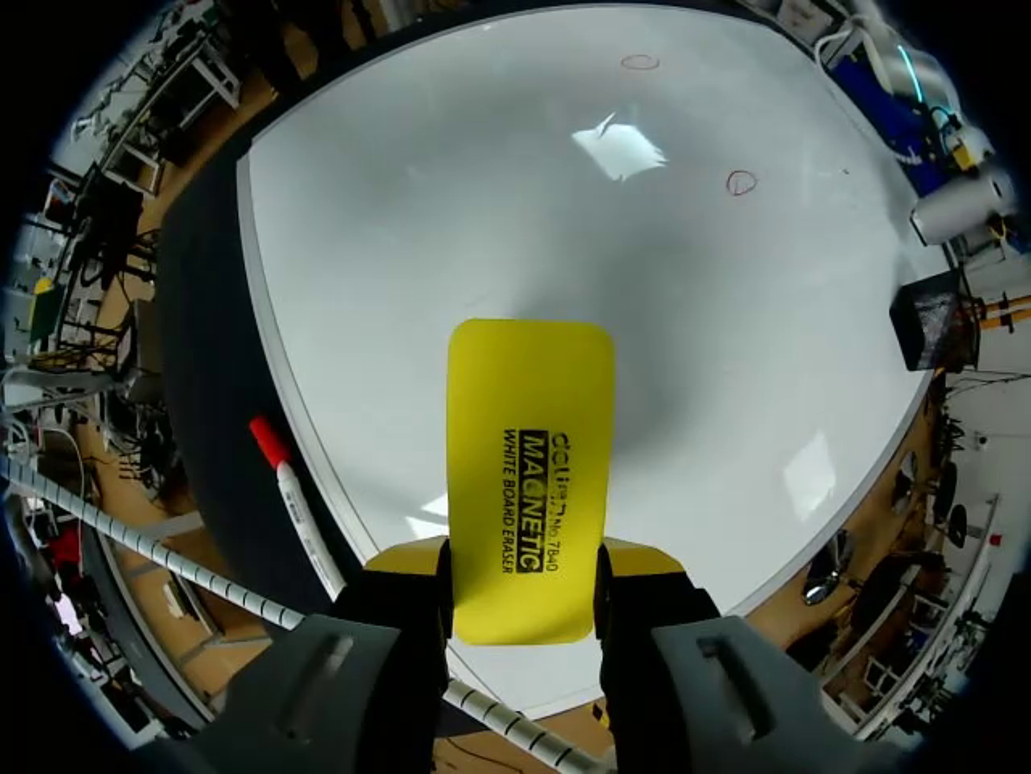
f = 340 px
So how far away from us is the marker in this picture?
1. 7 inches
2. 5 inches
1
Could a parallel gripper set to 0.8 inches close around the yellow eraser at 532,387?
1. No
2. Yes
1
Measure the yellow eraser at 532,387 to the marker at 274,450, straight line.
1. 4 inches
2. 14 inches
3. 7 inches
3
